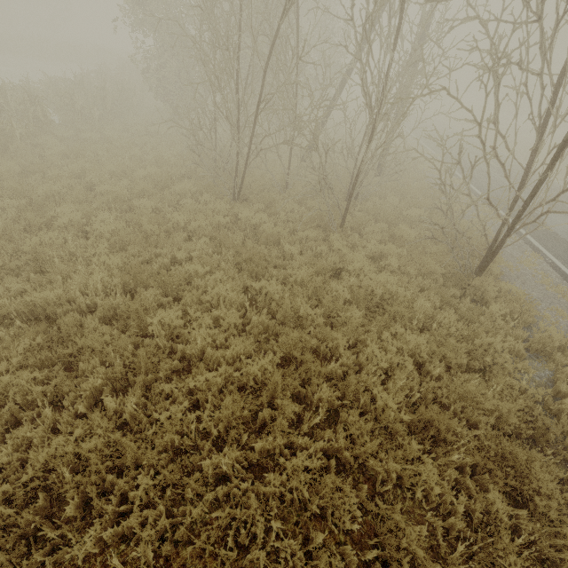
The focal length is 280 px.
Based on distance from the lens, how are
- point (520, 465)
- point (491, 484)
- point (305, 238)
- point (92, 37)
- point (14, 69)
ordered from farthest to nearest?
point (92, 37), point (14, 69), point (305, 238), point (520, 465), point (491, 484)

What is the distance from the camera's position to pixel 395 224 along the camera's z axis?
383 inches

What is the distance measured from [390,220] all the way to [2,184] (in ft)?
37.2

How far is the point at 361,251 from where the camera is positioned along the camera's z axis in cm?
788

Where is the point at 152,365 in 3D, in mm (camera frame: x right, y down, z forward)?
(-2043, 1259, 4402)

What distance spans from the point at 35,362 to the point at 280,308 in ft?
13.1

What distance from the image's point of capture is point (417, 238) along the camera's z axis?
884 cm

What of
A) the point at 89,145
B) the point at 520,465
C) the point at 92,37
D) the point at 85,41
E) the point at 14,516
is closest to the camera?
the point at 14,516

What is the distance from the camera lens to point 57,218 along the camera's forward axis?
7.00 m

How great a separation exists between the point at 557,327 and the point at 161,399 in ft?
28.8

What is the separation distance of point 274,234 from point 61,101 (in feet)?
39.7

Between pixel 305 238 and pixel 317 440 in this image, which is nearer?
pixel 317 440

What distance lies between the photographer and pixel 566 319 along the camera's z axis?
7027 millimetres

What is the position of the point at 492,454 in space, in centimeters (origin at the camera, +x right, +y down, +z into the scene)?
(286, 234, 390)

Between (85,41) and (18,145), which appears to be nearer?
(18,145)

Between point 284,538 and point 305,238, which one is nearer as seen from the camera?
point 284,538

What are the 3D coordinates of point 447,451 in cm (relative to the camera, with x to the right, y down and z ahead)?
(244, 249, 423)

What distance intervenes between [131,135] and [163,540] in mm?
15148

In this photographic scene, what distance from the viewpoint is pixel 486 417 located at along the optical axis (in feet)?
13.9

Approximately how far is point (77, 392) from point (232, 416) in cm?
222

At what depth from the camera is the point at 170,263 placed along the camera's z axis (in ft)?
22.6

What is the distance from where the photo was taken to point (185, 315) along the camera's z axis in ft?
18.8

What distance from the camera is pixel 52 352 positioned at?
431 centimetres
